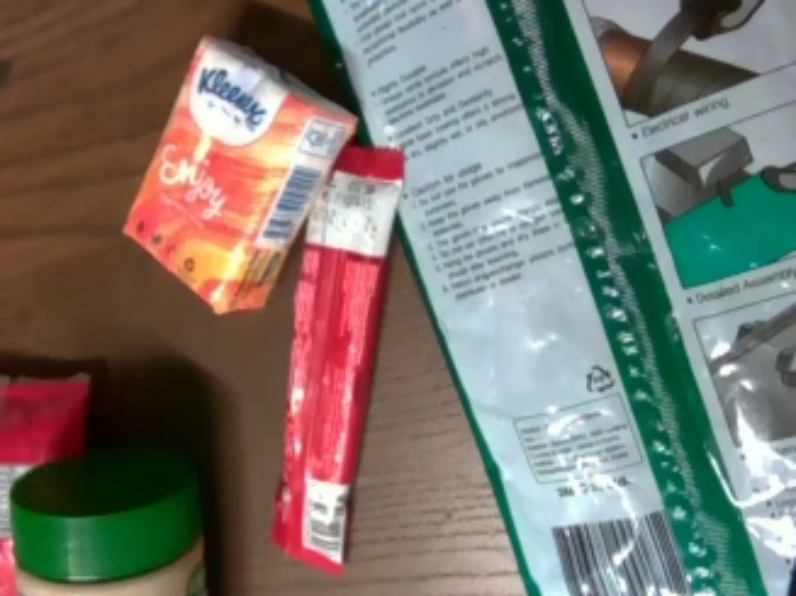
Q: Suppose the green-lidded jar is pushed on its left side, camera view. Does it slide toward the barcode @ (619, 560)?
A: Yes
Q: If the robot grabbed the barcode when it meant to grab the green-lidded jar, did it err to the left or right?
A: Right
